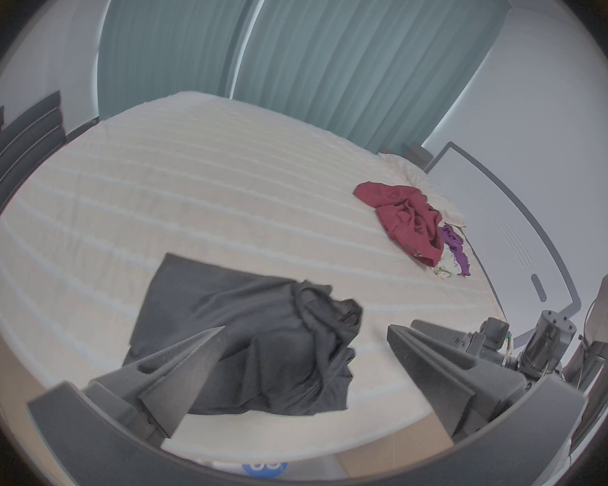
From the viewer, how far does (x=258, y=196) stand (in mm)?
385

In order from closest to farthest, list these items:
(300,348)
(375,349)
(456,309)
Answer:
(300,348) → (375,349) → (456,309)

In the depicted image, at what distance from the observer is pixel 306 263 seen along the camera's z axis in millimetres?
319

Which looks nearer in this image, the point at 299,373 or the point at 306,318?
the point at 299,373

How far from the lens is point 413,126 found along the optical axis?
1.29 m

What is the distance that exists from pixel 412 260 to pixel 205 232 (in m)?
0.54

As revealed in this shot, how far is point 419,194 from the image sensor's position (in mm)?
600

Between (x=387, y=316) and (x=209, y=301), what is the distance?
1.050 feet

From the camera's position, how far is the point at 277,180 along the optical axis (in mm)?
453

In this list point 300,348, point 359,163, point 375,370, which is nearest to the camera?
point 300,348

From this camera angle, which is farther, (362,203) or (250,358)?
(362,203)

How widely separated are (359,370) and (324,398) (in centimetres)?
7.8

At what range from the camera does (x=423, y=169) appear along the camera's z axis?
4.253 ft

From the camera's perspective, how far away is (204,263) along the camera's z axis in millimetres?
228

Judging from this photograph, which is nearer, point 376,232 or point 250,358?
point 250,358

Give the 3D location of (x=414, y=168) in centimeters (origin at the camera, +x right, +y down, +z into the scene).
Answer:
(81.4, -55.2, 109.0)

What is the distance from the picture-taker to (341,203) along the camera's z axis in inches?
19.76

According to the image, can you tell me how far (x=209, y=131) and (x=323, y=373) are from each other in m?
0.74

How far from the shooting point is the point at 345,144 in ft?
3.30

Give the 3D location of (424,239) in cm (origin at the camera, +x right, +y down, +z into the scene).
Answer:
(33.4, -1.0, 42.1)

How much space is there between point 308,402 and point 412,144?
2.06m

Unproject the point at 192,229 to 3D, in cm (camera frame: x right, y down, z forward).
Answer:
(-19.2, -2.4, 26.8)

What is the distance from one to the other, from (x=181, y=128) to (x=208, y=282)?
1.951 ft
